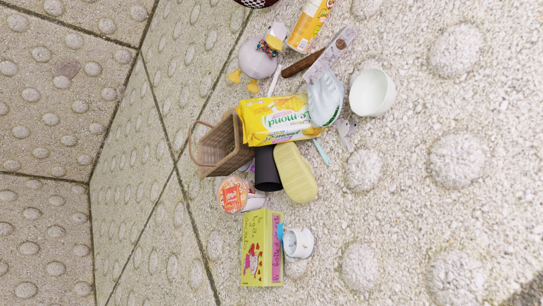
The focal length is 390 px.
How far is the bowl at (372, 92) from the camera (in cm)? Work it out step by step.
Edge pixels: (372, 68), (372, 116)
Real size ≈ 11.5 cm
Size in pixels = 116 - 68 = 48 px
Distance from the camera = focal length * real size / size in pixels = 390 * 11.5 / 48 = 93.4 cm
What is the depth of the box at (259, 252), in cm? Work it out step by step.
Edge pixels: (263, 208), (261, 286)
Real size ≈ 23.4 cm
Size in pixels = sqrt((263 - 261)^2 + (286 - 208)^2) = 78 px
Distance from the camera = focal length * real size / size in pixels = 390 * 23.4 / 78 = 117.0 cm
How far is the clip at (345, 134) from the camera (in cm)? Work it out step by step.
Edge pixels: (347, 119), (347, 150)
Real size ≈ 8.0 cm
Size in pixels = 150 - 119 = 31 px
Distance from the camera = focal length * real size / size in pixels = 390 * 8.0 / 31 = 100.6 cm
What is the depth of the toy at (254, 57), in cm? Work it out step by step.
Edge pixels: (282, 22), (248, 90)
Real size ≈ 25.1 cm
Size in pixels = sqrt((282 - 248)^2 + (90 - 22)^2) = 76 px
Distance from the camera = focal length * real size / size in pixels = 390 * 25.1 / 76 = 128.8 cm
